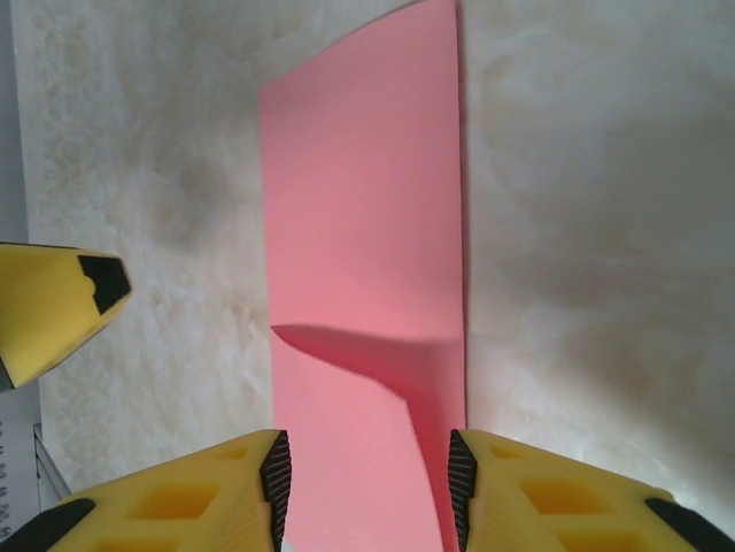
the spot at (137, 459) distance to camera:
33.1 cm
front-most of the spot at (543, 480), the spot at (586, 18):
The spot at (543, 480)
the spot at (604, 446)-the spot at (338, 405) closer to camera:
The spot at (604, 446)
the spot at (681, 501) distance from lens:
9.6 cm
the spot at (554, 300) camera depth:
11.1 cm
d(the spot at (137, 459), the spot at (543, 480)):
34.3 cm
spatial distance the spot at (554, 300) to the spot at (586, 18):
6.4 cm
